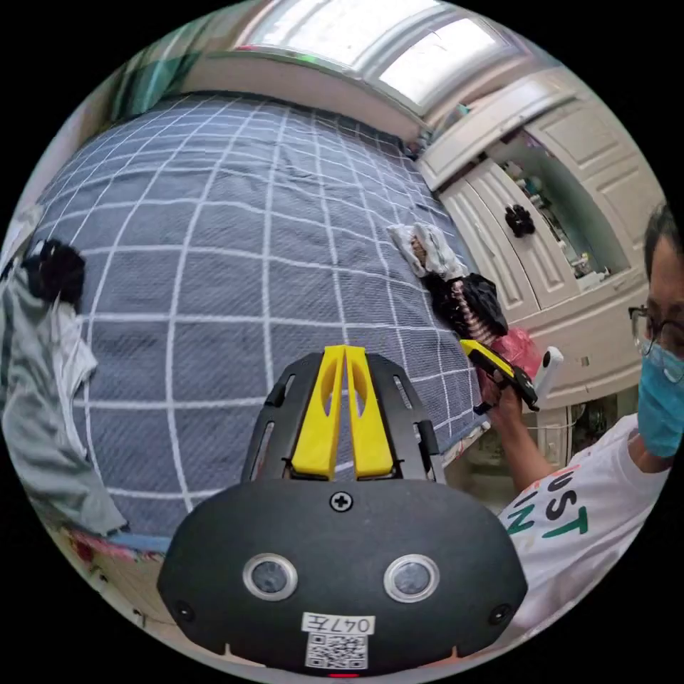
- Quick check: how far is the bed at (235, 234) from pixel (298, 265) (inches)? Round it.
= 8
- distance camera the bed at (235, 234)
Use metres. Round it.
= 0.46
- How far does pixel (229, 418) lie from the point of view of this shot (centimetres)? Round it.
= 35
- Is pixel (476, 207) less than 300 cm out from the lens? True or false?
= True.
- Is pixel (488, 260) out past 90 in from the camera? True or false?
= False.
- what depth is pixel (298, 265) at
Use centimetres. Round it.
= 54
